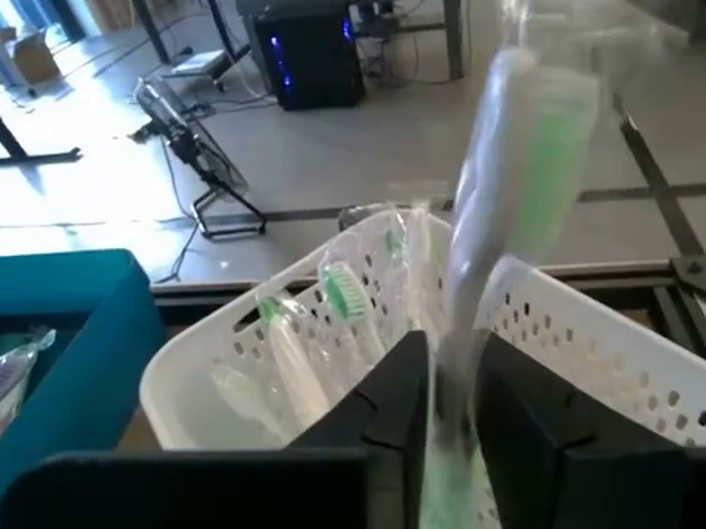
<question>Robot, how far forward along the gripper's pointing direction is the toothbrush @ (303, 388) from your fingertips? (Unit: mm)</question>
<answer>~55 millimetres</answer>
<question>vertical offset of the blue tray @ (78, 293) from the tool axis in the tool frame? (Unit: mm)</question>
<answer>down: 73 millimetres</answer>
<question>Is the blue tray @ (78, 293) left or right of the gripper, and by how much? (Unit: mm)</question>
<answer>left: 231 millimetres</answer>
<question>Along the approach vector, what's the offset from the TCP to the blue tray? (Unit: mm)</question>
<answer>~192 millimetres</answer>
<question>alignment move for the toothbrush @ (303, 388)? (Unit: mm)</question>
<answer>left: 50 millimetres, then down: 51 millimetres</answer>
